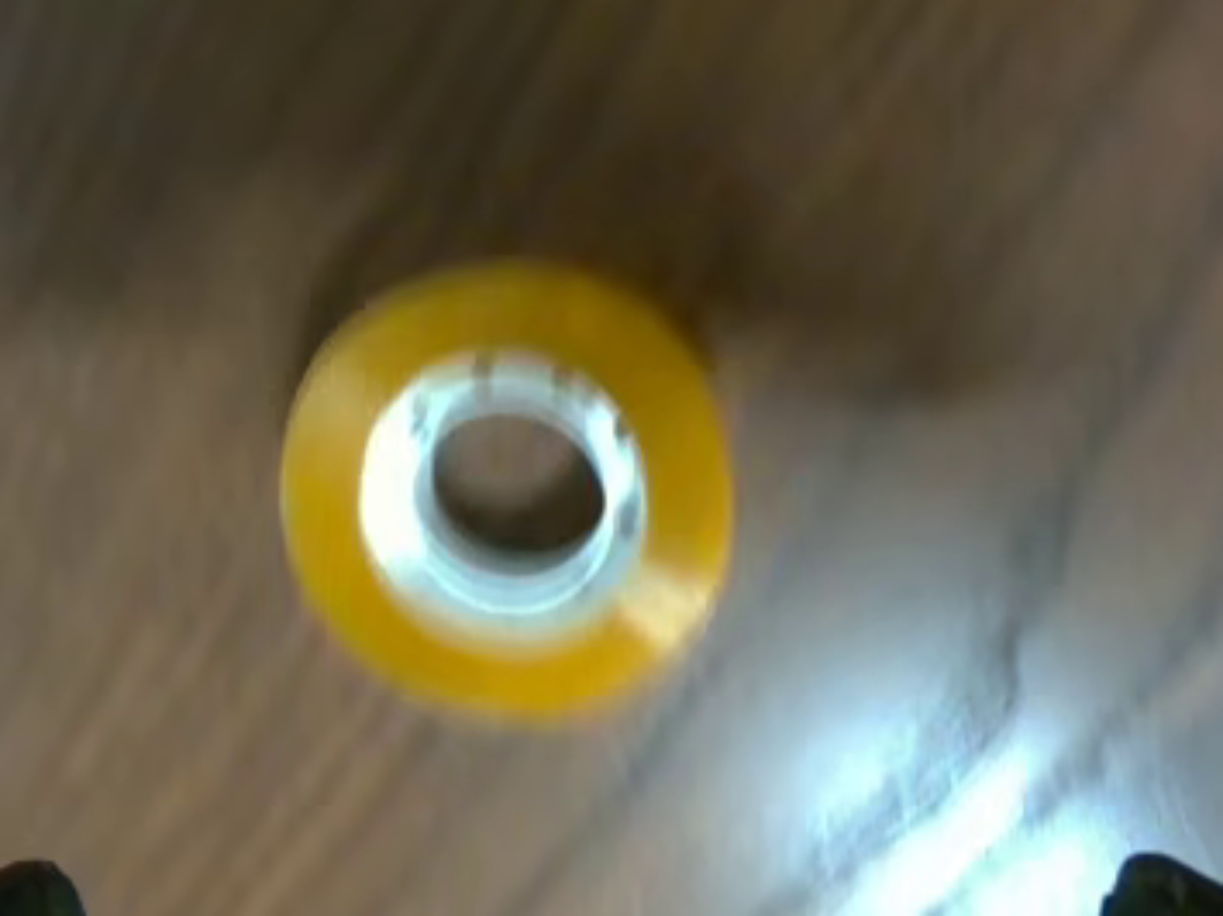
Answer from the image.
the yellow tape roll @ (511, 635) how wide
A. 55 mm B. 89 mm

A.

